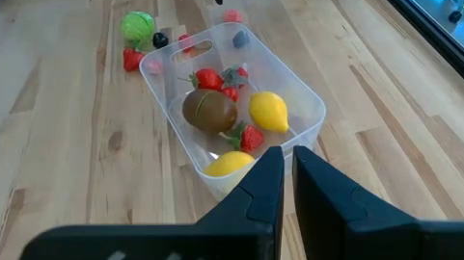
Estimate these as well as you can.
[request] If the robot picked up the brown fruit near column 208, row 109, would it need to carry it left or right to reach the strawberry near column 131, row 56?
1) right 2) left
[reply] 2
[request] If the brown fruit near column 208, row 109 were slid to the strawberry near column 131, row 56, which way would it move in the image, down or up?
1) down 2) up
[reply] 2
[request] Does the width of the brown fruit near column 208, row 109 fall short of 4 in?
1) No 2) Yes
[reply] 2
